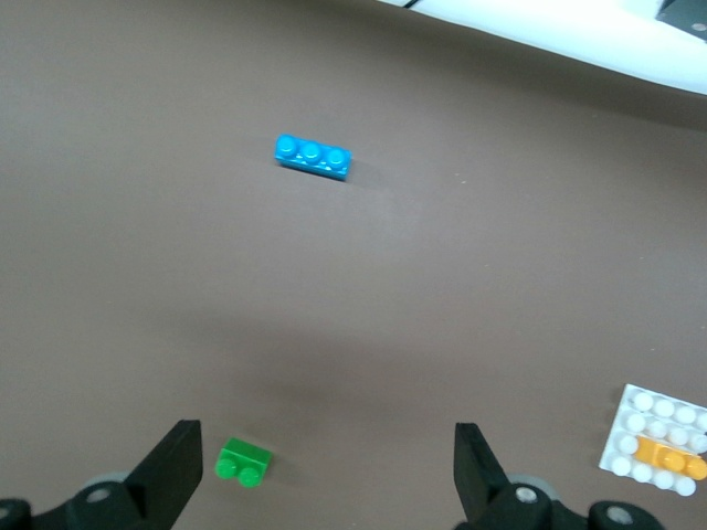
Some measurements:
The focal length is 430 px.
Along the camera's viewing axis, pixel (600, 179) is 59.3 centimeters out.
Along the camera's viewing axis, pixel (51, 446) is 59.2 centimeters out.
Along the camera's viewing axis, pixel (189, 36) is 57.5 centimeters out.
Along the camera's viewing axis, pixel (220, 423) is 59.5 centimeters out.
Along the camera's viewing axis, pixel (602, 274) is 59.8 centimeters out.
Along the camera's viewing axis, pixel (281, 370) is 59.4 centimeters out.
